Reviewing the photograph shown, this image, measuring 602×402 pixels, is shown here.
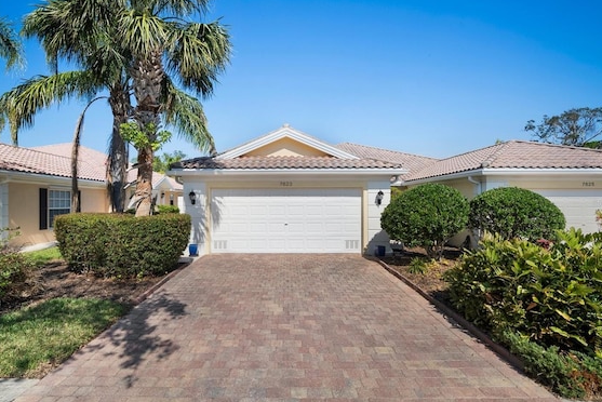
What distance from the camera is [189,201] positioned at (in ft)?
36.1

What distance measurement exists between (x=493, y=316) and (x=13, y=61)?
13.0m

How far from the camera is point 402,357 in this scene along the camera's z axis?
4.28m

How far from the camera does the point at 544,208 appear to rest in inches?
326

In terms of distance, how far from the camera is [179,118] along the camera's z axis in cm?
1009

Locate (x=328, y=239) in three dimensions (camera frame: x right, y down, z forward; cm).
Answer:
(99, 146, 1153)

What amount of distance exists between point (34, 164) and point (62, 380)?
1333 centimetres

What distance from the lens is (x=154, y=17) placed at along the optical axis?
7.58m

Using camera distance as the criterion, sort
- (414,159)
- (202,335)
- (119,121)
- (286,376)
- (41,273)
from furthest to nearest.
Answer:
(414,159) > (119,121) > (41,273) > (202,335) > (286,376)

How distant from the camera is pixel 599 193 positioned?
36.8 feet

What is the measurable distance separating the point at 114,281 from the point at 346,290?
18.7 ft

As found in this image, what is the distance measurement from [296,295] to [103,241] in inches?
196

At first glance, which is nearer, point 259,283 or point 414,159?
point 259,283

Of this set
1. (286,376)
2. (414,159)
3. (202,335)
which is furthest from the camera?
(414,159)

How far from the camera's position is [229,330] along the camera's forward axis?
16.3 ft

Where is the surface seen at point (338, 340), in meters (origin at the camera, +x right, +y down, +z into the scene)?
(0.57, 2.16, 4.69)

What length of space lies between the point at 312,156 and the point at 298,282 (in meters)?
6.52

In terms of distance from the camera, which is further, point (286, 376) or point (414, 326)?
point (414, 326)

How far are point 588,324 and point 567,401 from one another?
112 cm

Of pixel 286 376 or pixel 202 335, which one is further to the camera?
pixel 202 335

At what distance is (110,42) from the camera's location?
25.3 ft

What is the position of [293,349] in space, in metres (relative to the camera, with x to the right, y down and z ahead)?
(-0.12, 2.16, 4.39)

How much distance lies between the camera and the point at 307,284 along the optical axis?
7.62 m
